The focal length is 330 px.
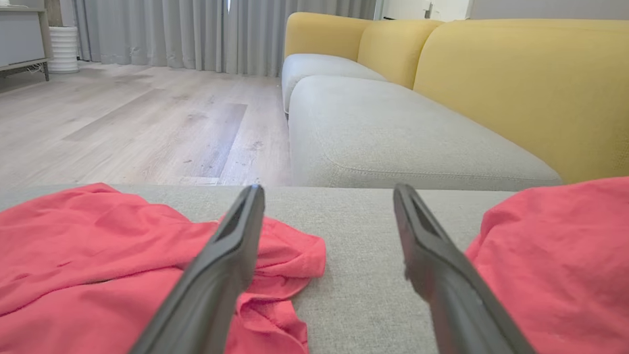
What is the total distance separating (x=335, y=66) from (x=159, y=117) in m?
1.04

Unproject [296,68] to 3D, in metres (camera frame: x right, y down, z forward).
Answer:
(-0.100, -0.639, 1.935)

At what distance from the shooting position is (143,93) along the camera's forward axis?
2316 millimetres

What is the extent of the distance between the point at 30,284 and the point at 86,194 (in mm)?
97

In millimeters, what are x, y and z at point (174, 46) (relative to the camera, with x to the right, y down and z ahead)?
(-1420, -1327, 3363)

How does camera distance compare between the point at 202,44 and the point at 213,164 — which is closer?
the point at 213,164

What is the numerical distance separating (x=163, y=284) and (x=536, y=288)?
22.3 centimetres

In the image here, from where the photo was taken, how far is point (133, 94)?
228.9 cm

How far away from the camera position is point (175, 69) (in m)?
3.40

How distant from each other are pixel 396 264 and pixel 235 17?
140.76 inches

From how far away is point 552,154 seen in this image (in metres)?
0.77

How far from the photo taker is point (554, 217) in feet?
0.71

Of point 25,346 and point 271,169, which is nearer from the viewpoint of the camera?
point 25,346

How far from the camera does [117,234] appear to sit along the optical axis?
0.23m

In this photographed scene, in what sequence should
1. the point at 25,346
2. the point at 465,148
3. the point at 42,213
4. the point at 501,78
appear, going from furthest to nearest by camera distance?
the point at 501,78 → the point at 465,148 → the point at 42,213 → the point at 25,346

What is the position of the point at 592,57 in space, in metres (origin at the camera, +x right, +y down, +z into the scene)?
(0.625, -0.270, 0.693)

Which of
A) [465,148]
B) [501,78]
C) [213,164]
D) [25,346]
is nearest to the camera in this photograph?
[25,346]

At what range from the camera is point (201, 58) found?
3.44 metres

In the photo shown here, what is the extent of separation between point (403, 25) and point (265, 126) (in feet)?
3.18

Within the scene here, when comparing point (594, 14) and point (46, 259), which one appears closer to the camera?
point (46, 259)

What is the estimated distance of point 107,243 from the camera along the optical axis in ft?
0.72

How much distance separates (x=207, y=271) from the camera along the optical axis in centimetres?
7.1

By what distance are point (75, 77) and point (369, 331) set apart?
10.419ft
